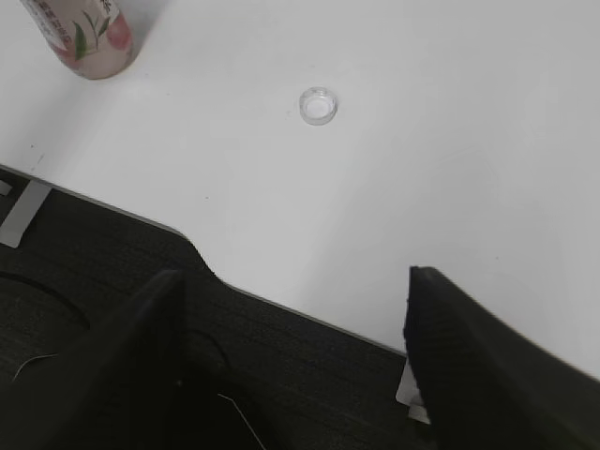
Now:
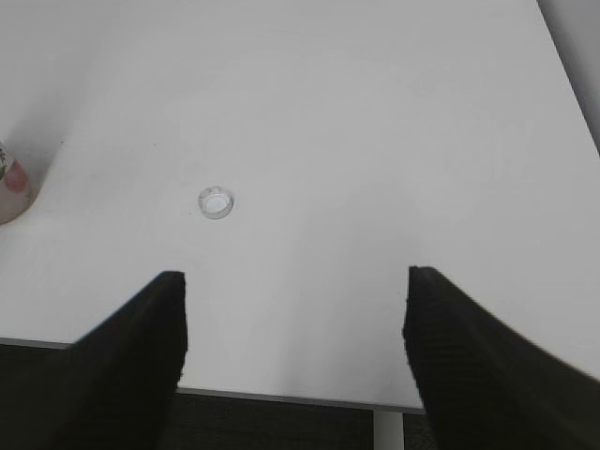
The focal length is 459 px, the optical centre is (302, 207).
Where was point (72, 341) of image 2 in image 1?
[151, 218]
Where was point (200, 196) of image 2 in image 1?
[302, 95]
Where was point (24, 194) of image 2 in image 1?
[125, 52]
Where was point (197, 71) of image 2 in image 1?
out of view
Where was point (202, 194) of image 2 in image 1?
[306, 93]
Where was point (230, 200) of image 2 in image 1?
[333, 107]
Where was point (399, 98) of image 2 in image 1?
[565, 22]
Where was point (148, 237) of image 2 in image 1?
[240, 129]
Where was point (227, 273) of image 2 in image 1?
[313, 188]
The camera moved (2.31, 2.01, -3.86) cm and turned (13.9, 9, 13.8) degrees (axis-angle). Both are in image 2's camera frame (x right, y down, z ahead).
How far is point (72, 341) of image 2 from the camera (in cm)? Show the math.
Match in image 1: (151, 218)
Lens distortion: small
Corrected for the turn = (151, 218) rotated by (-13.9, -9, -13.8) degrees = (79, 386)
Shift in y = 386 - 341 = 45 px
Pixels from centre = 386 - 207 = 179 px
Depth = (focal length * move down - pixels from centre * move ahead) / shift = (459 * 2.01 - 179 * (-3.86)) / 45 = (922.59 - (-690.94)) / 45 = 1613.53 / 45 = 35.9 cm
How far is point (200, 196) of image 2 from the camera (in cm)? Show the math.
Match in image 1: (302, 95)
Lens distortion: small
Corrected for the turn = (302, 95) rotated by (-13.9, -9, -13.8) degrees = (217, 219)
Shift in y = 219 - 196 = 23 px
Pixels from centre = 219 - 207 = 12 px
Depth = (focal length * move down - pixels from centre * move ahead) / shift = (459 * 2.01 - 12 * (-3.86)) / 23 = (922.59 - (-46.32)) / 23 = 968.91 / 23 = 42.1 cm
